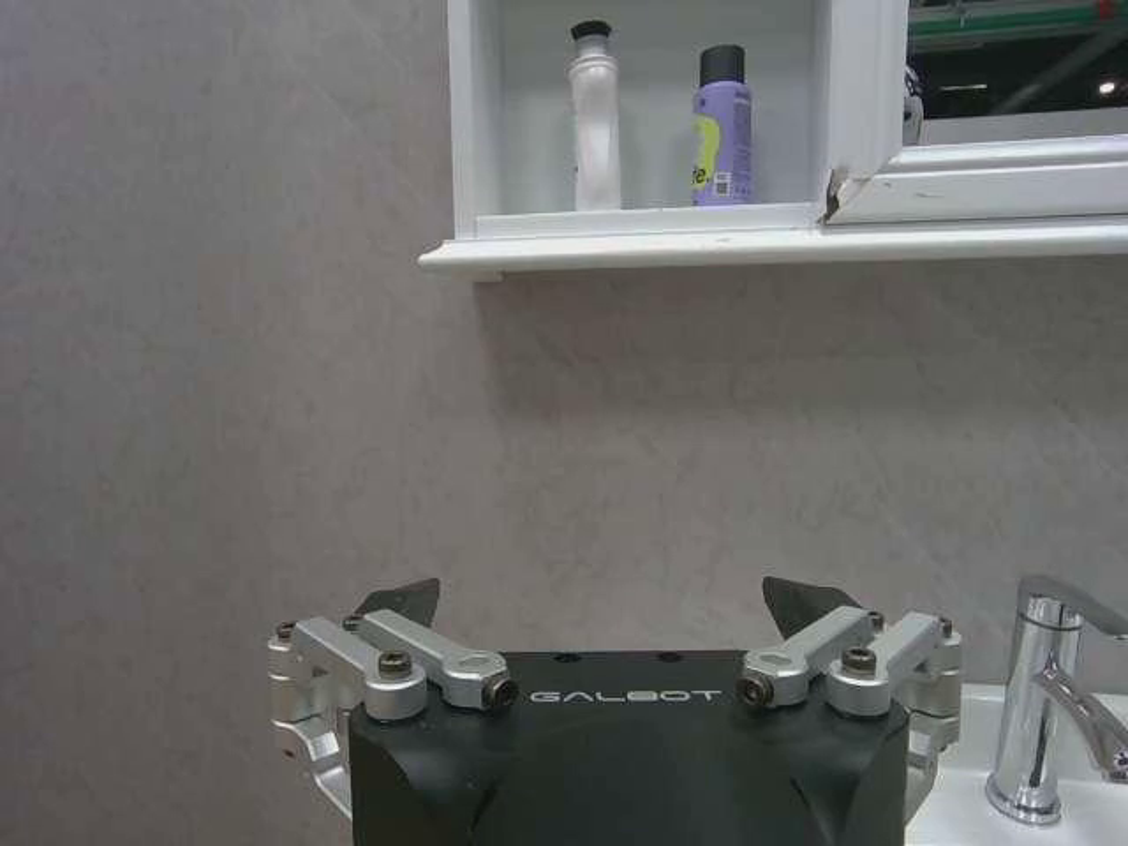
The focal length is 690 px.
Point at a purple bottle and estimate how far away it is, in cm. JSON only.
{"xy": [723, 104], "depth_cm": 50.0}
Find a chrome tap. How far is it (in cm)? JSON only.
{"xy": [1054, 608], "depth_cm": 48.8}
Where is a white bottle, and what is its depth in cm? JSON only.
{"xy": [593, 74], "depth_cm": 52.2}
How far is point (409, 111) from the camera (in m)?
0.62
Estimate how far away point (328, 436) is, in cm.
67.7
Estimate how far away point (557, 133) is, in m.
0.60
